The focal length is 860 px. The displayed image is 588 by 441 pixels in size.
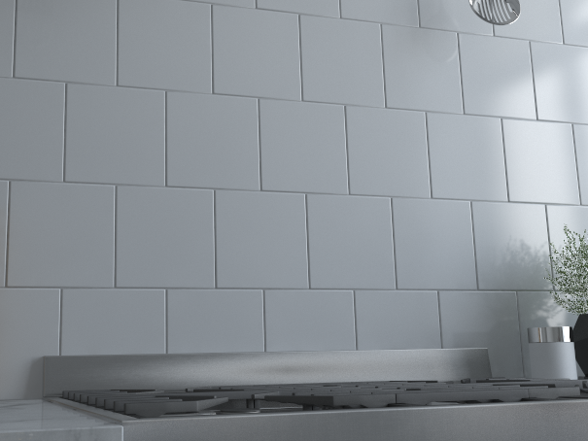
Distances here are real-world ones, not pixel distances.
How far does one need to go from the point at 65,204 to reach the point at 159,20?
36cm

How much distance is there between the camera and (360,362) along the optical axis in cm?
148

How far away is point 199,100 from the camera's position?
4.78ft

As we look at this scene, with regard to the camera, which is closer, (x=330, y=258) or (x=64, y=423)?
(x=64, y=423)

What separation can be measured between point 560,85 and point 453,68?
0.81 feet

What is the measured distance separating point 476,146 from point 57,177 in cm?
79

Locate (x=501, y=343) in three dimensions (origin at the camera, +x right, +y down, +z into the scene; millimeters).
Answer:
(376, 222, 1609)

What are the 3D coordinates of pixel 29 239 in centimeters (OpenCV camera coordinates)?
(-41, 3, 131)

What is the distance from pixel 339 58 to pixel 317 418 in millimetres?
912

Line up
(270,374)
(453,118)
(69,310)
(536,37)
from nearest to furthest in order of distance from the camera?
(69,310)
(270,374)
(453,118)
(536,37)

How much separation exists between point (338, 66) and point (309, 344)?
1.65 feet

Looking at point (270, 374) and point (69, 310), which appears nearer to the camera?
point (69, 310)

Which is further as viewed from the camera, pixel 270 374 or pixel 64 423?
pixel 270 374

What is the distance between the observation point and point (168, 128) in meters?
1.43

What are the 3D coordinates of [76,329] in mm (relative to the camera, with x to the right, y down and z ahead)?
(-336, 169, 1322)

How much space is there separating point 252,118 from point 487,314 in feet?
1.83

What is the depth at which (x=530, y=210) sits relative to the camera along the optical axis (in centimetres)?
168

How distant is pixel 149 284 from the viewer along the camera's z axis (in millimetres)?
1376

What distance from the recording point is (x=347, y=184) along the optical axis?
1541 millimetres

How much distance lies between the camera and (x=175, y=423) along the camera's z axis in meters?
0.75

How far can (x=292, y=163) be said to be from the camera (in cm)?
151

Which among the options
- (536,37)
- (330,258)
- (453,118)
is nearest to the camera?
(330,258)

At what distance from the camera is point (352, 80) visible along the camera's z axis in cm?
158
